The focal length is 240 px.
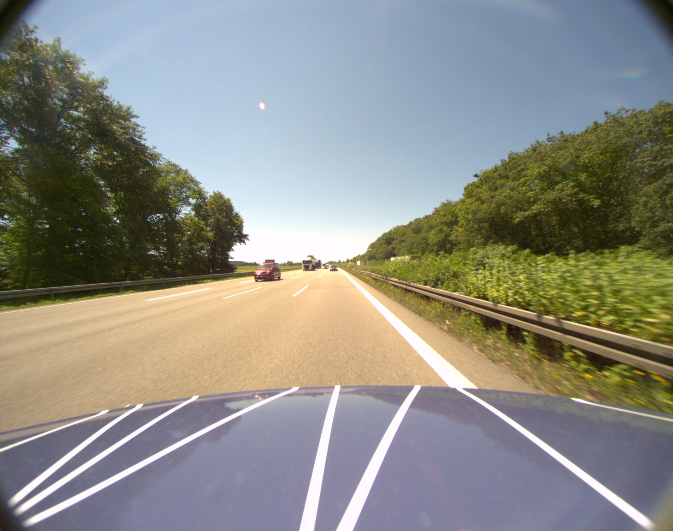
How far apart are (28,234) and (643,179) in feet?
191

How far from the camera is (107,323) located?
7.45 metres

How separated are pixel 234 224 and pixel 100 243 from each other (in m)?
26.1

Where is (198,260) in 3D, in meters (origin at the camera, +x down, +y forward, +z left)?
(-1.11, 35.39, 20.92)

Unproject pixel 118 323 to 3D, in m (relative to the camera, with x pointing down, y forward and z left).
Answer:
(1.77, 7.53, 6.99)

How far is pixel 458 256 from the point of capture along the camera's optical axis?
171 ft

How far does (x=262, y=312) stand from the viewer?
849 centimetres

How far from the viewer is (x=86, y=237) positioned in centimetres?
1931

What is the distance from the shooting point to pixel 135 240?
2804cm

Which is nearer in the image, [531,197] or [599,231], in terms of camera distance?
[599,231]

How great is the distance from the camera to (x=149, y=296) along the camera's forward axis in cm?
1484

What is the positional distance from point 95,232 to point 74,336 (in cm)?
2194

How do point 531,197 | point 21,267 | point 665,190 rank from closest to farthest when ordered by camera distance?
point 21,267 → point 665,190 → point 531,197

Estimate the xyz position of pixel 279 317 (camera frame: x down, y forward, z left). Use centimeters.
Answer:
(159, 758, 186)

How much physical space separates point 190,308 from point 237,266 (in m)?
40.1

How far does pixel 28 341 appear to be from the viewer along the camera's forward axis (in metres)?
5.84

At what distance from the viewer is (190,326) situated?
6.86 meters

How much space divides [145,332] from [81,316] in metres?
4.98

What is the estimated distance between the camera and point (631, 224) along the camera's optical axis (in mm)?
25556

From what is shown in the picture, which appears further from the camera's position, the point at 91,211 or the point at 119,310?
the point at 91,211

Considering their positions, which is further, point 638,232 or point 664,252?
point 638,232

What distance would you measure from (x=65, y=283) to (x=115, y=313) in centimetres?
1551

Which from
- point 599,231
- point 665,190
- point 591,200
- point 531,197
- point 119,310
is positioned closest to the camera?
point 119,310
